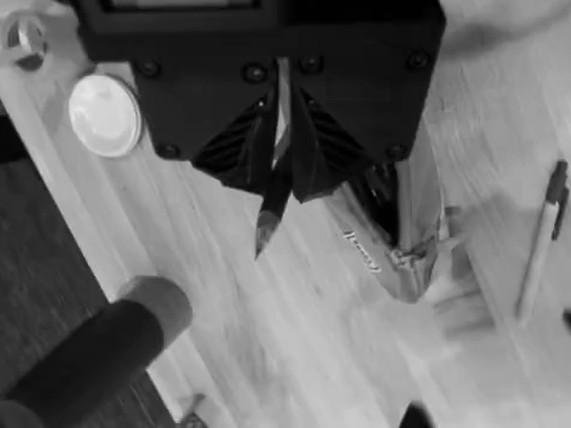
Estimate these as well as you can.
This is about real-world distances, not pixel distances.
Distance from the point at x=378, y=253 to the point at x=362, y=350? 16.8 cm
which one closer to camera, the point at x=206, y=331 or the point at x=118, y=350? the point at x=118, y=350
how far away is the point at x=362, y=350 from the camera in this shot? 44.1 cm
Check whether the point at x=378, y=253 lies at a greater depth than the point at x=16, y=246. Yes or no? no
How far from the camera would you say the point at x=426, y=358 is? 42.1 cm
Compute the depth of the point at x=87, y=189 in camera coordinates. 49.3 cm
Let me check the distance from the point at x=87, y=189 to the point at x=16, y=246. 156.1 cm
